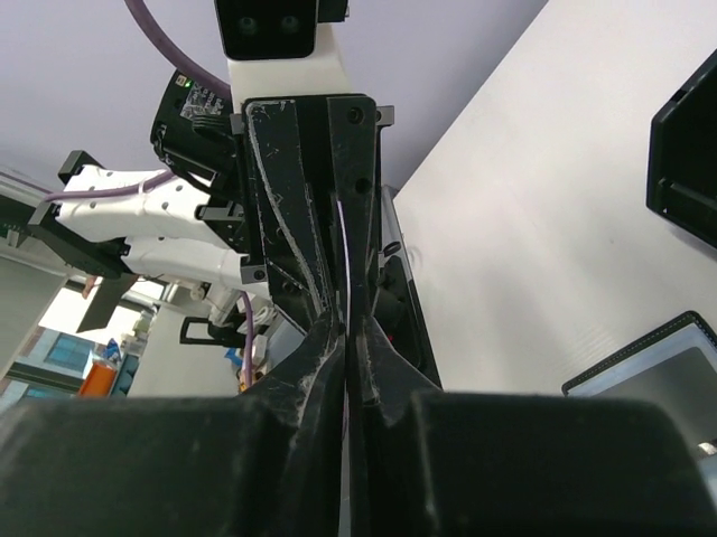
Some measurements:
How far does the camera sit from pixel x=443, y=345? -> About 46.6 centimeters
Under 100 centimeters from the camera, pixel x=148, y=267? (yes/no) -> Yes
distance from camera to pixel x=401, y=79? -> About 66.0 centimeters
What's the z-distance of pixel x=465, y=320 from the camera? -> About 45.2 centimeters
